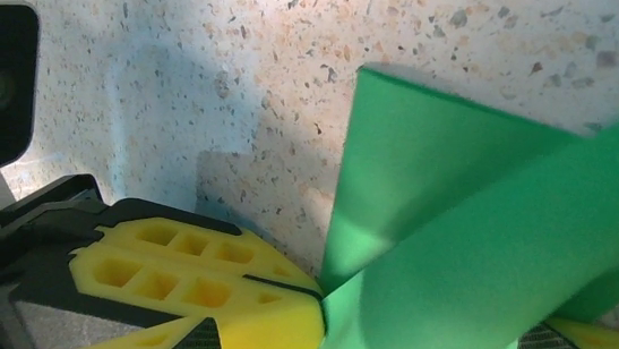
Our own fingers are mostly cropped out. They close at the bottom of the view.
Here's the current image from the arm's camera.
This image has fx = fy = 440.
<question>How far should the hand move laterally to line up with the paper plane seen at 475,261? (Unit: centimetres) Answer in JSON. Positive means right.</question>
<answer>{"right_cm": 1.9}</answer>
